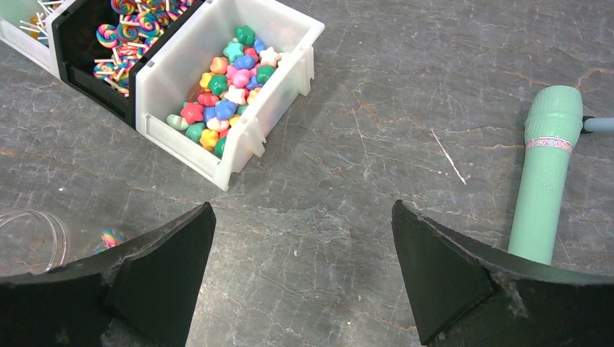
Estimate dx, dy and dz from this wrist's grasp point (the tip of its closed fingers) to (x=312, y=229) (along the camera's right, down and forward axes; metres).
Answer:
(0.009, 0.038, 0.164)

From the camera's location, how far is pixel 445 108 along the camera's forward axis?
0.35 m

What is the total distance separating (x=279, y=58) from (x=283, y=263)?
0.731 ft

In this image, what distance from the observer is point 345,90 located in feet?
1.19

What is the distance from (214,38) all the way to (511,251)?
0.36 meters

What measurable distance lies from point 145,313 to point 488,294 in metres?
0.09

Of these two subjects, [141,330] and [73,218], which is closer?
[141,330]

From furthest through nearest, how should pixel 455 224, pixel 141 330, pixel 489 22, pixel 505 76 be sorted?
1. pixel 489 22
2. pixel 505 76
3. pixel 455 224
4. pixel 141 330

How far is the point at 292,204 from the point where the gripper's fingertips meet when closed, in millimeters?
174

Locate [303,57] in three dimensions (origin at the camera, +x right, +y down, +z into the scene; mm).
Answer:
(-2, -109, 291)

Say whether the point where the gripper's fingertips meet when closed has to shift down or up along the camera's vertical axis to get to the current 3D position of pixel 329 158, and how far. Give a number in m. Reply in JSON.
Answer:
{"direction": "up", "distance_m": 0.034}

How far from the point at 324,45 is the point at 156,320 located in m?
0.36

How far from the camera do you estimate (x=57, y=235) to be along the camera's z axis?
32.5cm

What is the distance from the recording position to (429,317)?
105 mm

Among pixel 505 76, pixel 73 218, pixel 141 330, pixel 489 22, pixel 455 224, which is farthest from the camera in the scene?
pixel 489 22

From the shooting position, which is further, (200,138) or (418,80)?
(418,80)

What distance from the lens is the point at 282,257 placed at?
30.6 cm

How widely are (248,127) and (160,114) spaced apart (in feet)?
0.40

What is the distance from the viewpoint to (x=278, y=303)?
0.29 m

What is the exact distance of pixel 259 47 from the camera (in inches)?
14.28

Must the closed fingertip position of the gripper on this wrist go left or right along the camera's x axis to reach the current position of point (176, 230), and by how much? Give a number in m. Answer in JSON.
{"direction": "left", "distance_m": 0.043}

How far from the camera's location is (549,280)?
5.5cm

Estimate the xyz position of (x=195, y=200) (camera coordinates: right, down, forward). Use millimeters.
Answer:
(-116, 28, 330)

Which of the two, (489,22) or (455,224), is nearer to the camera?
(455,224)

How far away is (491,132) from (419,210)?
0.12 metres

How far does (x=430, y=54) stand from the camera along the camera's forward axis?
1.222ft

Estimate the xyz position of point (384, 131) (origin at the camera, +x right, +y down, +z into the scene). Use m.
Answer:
(0.086, -0.048, 0.344)
